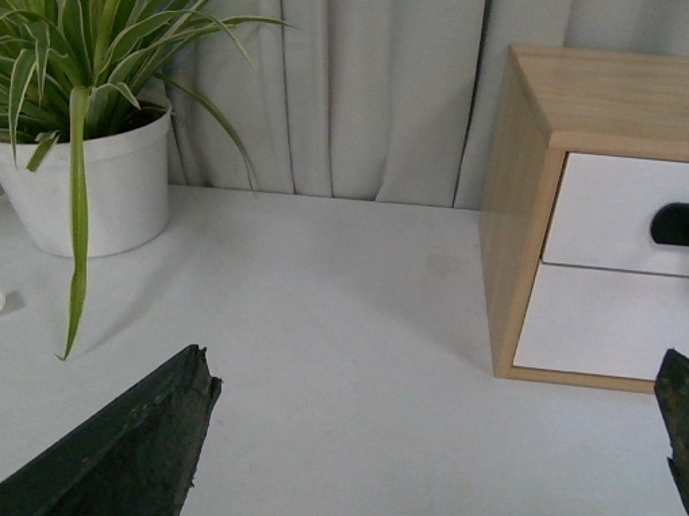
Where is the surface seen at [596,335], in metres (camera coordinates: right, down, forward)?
(0.188, 0.058, 0.389)

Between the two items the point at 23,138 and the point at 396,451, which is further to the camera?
the point at 23,138

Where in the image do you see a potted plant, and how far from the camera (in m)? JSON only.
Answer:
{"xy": [83, 183], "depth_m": 0.420}

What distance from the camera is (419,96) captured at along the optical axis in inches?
23.05

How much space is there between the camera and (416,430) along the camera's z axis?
0.39 m

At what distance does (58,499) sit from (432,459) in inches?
13.35

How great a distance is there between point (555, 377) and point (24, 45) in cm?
46.1

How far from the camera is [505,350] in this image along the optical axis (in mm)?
413

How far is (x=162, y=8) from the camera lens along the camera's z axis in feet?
1.75

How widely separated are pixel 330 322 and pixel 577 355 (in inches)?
8.36

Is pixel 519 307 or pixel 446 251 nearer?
pixel 519 307

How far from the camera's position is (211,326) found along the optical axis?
1.592ft

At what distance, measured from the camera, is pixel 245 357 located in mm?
454

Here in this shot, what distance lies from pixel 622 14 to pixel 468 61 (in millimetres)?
155

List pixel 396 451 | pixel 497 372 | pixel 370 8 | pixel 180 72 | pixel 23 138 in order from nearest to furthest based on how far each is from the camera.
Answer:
pixel 396 451, pixel 497 372, pixel 23 138, pixel 370 8, pixel 180 72

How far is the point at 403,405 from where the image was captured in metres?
0.41

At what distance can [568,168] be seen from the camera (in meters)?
0.33

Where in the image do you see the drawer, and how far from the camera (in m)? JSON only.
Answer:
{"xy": [608, 204], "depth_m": 0.332}

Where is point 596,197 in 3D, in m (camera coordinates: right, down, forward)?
(0.160, -0.038, 0.332)
